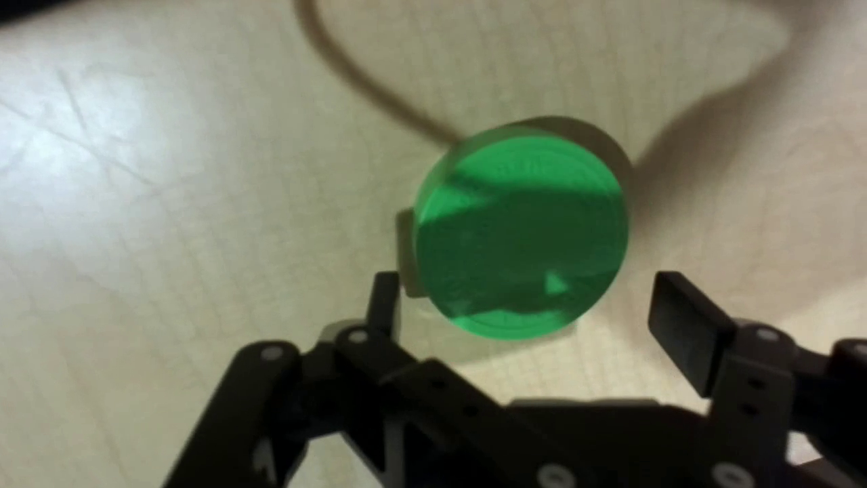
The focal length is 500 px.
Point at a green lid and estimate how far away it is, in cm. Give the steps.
Location: (522, 229)
Opposite edges: (414, 232), (627, 232)
Span in the image = 627 − 414 = 213 px
Real span ≈ 6.7 cm
Distance from the camera = focal length × real span ÷ span in the image = 500 × 6.7 ÷ 213 = 15.7 cm
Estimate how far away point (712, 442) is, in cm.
7.6
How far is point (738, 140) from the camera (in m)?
0.18
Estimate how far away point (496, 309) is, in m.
0.16
